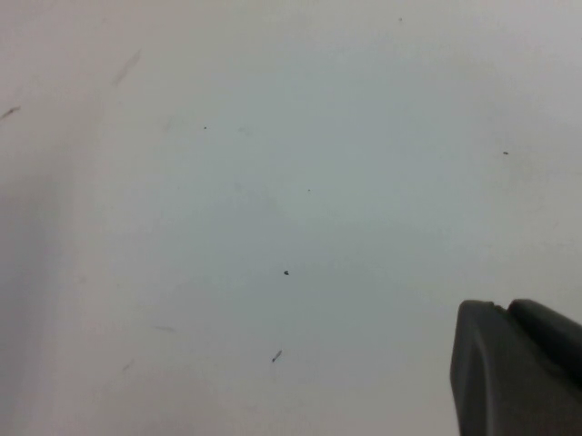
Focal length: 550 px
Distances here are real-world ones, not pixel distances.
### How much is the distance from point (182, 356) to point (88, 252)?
Around 4.2 inches

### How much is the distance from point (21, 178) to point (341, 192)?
Around 9.1 inches

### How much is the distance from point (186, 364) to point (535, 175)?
Around 9.4 inches

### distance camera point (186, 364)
Around 11.4 inches

